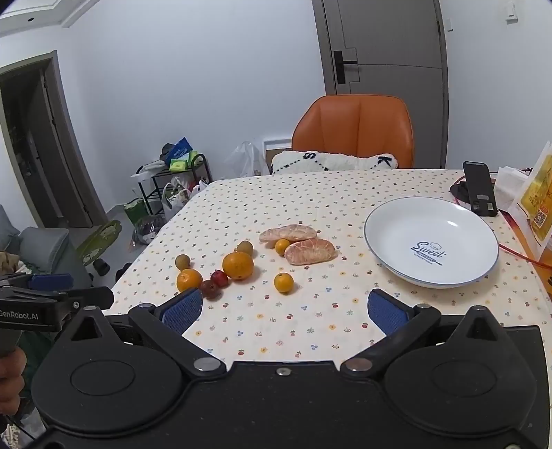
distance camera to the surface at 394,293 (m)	0.293
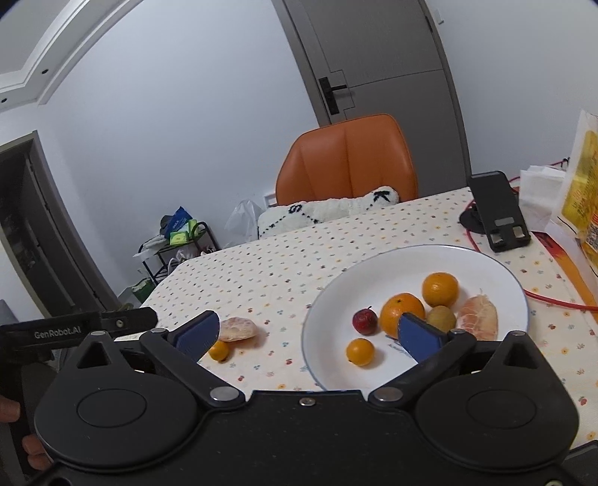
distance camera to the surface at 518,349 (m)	0.068
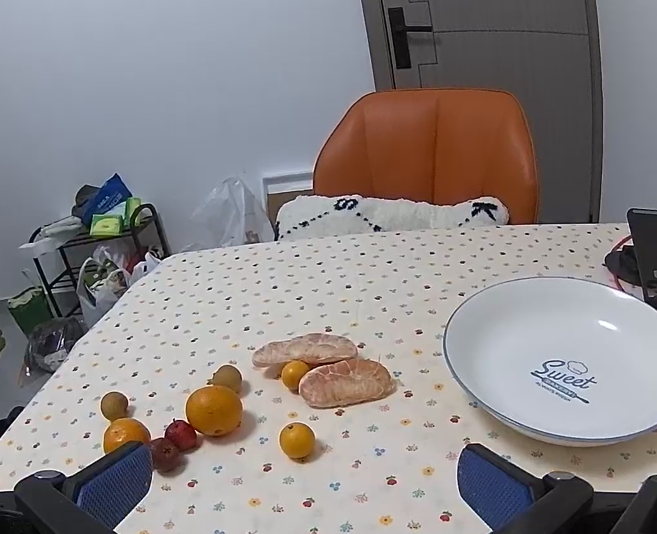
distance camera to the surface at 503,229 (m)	0.634
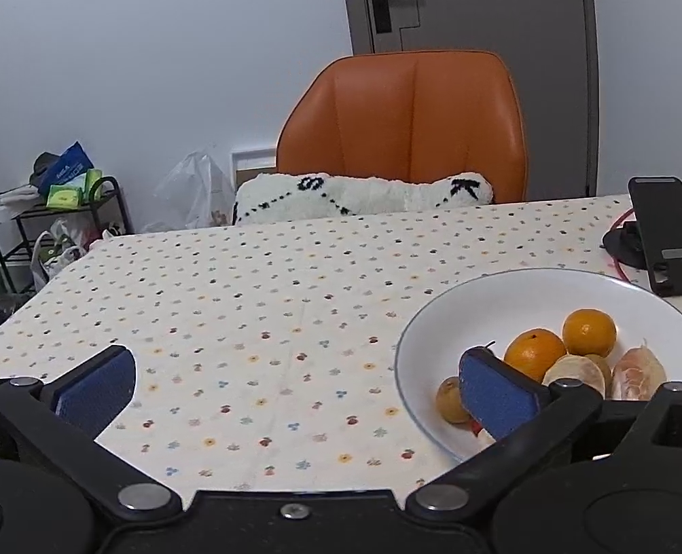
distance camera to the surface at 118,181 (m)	1.926
